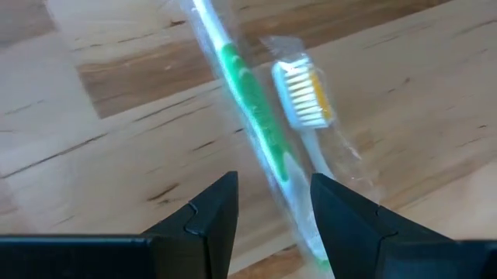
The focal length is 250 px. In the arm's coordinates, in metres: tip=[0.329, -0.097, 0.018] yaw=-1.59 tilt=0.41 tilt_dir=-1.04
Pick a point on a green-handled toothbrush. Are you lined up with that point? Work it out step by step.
Green-handled toothbrush: at (245, 88)
Going straight down, the gripper lands at: (264, 179)
Gap right in the picture ≈ -0.011 m
Gap up in the picture ≈ 0.042 m
Picture right, in the arm's axes = (cos(yaw), sin(yaw)) = (cos(-1.59), sin(-1.59)) = (-0.019, -1.000)
Picture up, in the arm's axes = (-sin(yaw), cos(yaw)) = (1.000, -0.019)
Move = gap right · picture right + gap up · picture up = -0.011 · (-0.019, -1.000) + 0.042 · (1.000, -0.019) = (0.042, 0.010) m
Target = tip + move = (0.329, -0.097) + (0.042, 0.010) = (0.371, -0.087) m
Length of the move = √(0.042² + 0.010²) = 0.043 m
Lined up (within 0.02 m)? 0.043 ≥ 0.02, so no
